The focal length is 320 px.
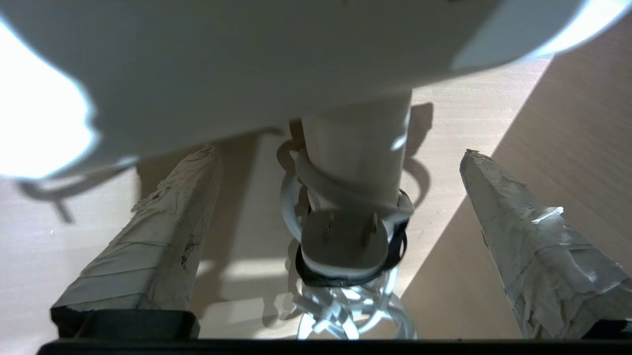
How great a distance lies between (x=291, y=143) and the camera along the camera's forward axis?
15.5 centimetres

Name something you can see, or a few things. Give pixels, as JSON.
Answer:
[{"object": "cord", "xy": [346, 315]}, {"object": "slim handle", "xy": [356, 147]}, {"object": "plug", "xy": [342, 241]}, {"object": "fat barrel", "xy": [276, 64]}]

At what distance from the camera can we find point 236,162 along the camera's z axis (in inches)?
5.93
